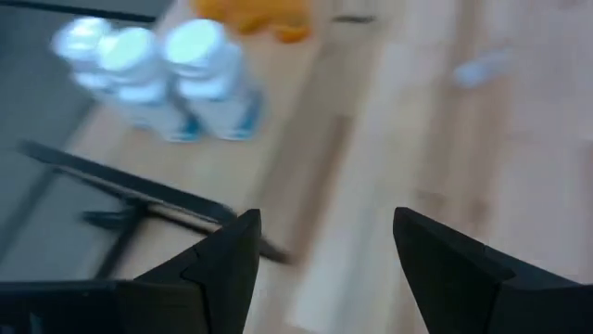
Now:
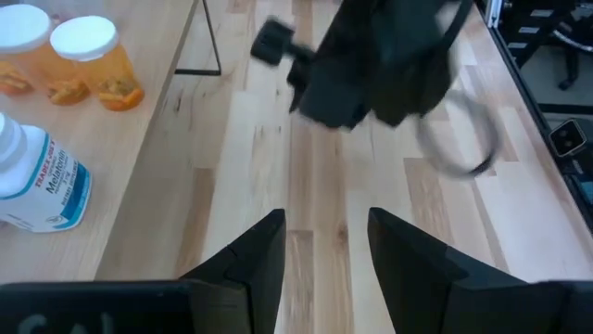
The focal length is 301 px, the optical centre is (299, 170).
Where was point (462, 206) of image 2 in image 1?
out of view
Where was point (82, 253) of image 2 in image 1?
[252, 162]
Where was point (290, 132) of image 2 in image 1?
[439, 93]
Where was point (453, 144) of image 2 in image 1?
out of view
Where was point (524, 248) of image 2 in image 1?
out of view
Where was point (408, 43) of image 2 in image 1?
out of view
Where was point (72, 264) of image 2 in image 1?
[244, 169]
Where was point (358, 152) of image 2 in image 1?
[521, 125]
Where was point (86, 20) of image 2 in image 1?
out of view
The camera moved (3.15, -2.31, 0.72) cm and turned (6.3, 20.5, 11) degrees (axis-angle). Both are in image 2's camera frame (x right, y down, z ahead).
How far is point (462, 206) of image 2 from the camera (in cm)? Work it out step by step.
In image 1: out of view, so can't triangulate
Depth by eye ≈ 40.3 cm
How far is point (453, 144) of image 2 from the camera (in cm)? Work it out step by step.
In image 1: out of view, so can't triangulate
Depth by eye ≈ 45.7 cm
